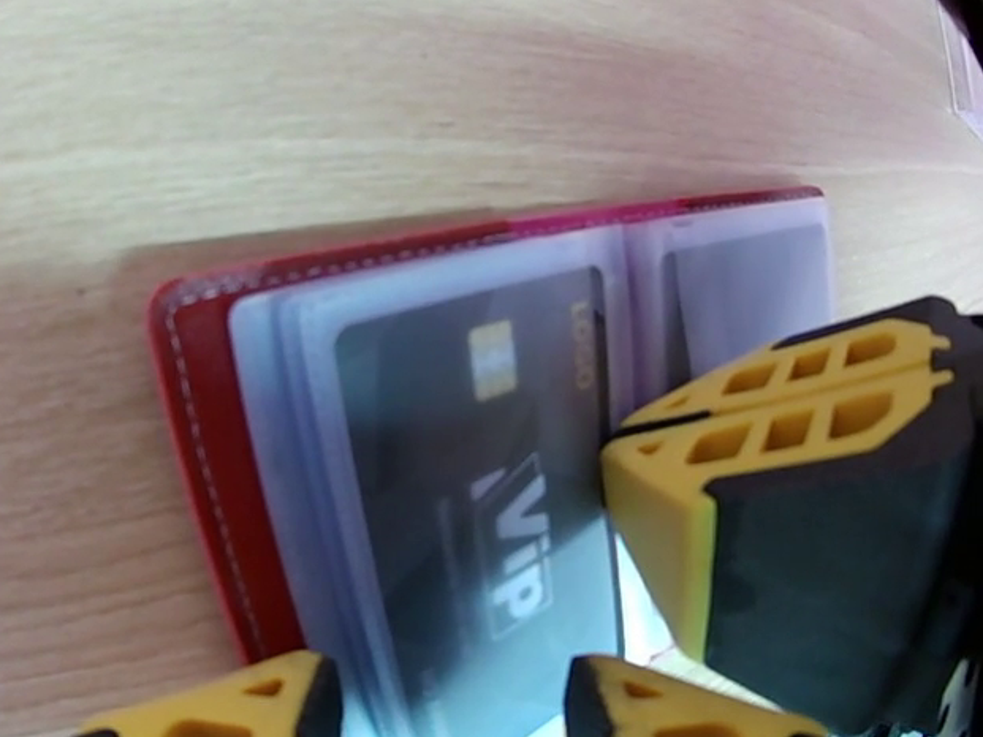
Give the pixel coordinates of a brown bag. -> not in frame
